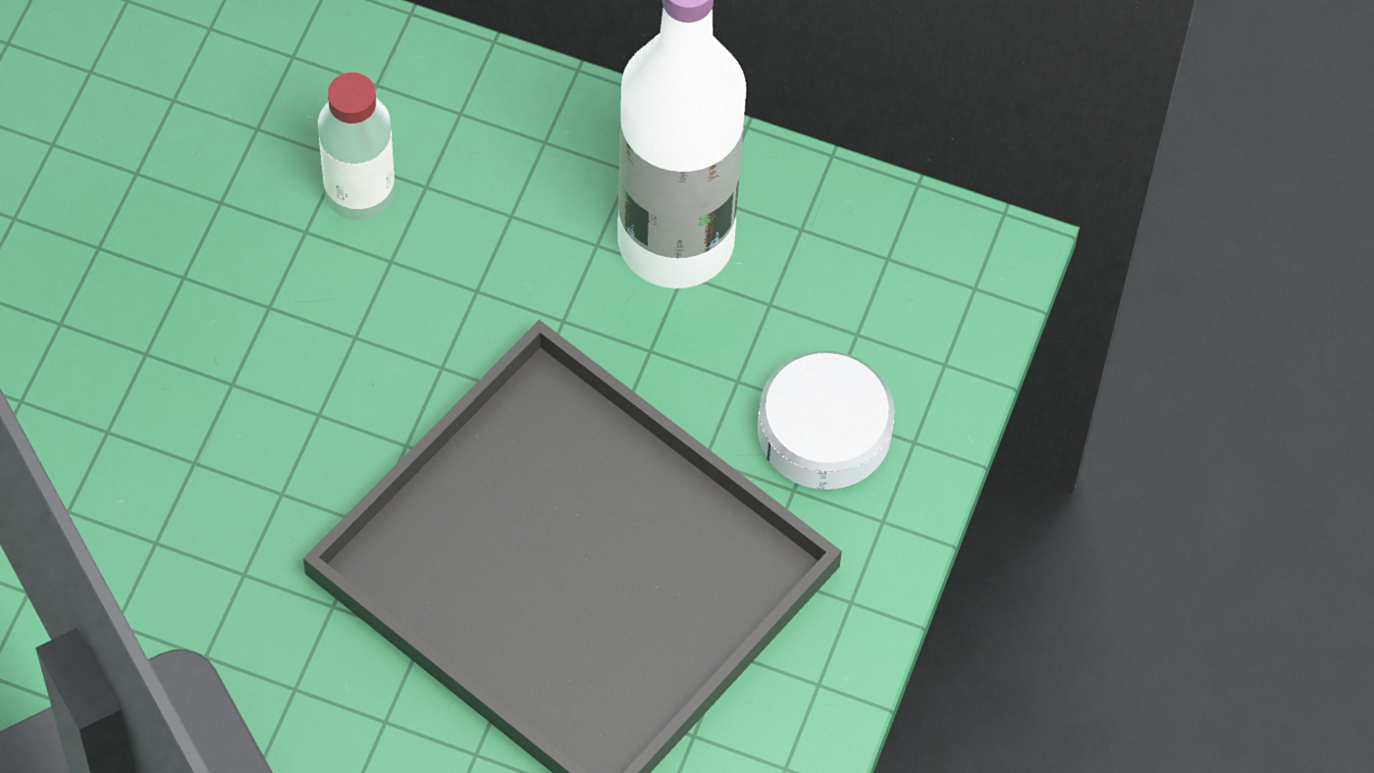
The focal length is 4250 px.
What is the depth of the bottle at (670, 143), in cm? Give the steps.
Actual size ≈ 7.4 cm
Edge pixels: (620, 141), (741, 146)
Apparent size = √((741 - 620)² + (146 - 141)²) = 121 px
Distance = focal length × actual size / apparent size = 4250 × 7.4 / 121 = 259.9 cm
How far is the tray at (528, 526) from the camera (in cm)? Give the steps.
Actual size ≈ 25.3 cm
Edge pixels: (420, 439), (728, 687)
Apparent size = √((728 - 420)² + (687 - 439)²) = 395 px
Distance = focal length × actual size / apparent size = 4250 × 25.3 / 395 = 272.2 cm
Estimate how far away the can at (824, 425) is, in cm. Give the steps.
Actual size ≈ 8.8 cm
Edge pixels: (819, 488), (832, 351)
Apparent size = √((832 - 819)² + (488 - 351)²) = 138 px
Distance = focal length × actual size / apparent size = 4250 × 8.8 / 138 = 271.0 cm
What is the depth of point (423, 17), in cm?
283.1
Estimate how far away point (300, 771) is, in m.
2.582
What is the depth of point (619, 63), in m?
3.349
